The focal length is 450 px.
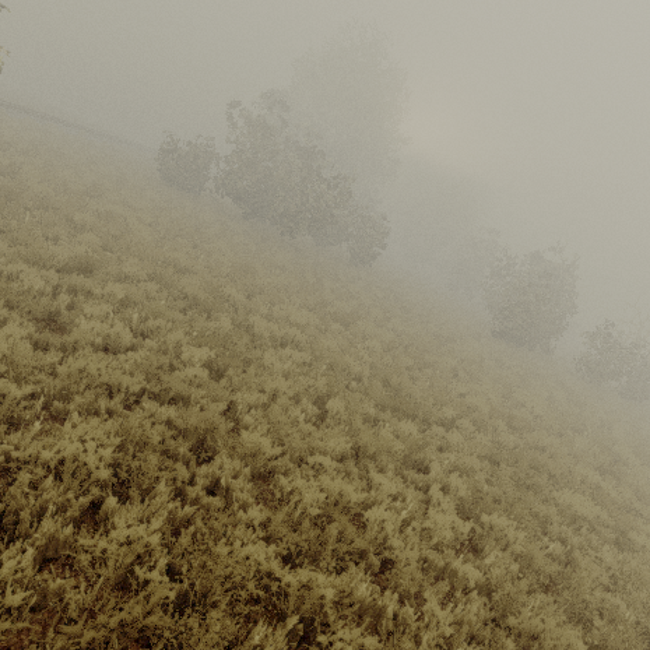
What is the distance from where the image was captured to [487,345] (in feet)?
72.8

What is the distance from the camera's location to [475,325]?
28032 mm

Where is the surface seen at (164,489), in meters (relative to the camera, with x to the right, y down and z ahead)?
(-1.64, 1.70, 4.71)

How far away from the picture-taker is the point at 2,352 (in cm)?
550

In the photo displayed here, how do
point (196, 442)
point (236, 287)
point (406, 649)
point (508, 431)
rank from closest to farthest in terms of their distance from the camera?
point (406, 649)
point (196, 442)
point (508, 431)
point (236, 287)

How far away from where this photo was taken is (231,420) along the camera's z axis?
7.09 m

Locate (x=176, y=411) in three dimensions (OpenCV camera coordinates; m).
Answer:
(-2.01, 1.18, 6.21)

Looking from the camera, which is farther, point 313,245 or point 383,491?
point 313,245

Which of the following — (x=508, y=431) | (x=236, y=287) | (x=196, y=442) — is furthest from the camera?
(x=236, y=287)

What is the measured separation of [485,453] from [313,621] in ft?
19.6

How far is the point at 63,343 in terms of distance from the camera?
6990mm

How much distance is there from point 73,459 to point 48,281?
5983 mm

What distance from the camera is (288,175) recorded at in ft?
87.0

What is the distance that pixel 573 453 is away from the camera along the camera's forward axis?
12.1 metres

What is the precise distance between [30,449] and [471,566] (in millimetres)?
5213

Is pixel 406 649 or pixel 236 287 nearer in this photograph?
pixel 406 649

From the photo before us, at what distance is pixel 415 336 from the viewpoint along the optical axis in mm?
17729

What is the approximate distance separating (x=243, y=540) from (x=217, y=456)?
5.30 feet

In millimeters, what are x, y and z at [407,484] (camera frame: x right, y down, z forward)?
(1367, 2605, 7304)

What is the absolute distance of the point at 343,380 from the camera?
10162mm

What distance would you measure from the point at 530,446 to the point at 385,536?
6.97 m

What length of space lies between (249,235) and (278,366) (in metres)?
16.5
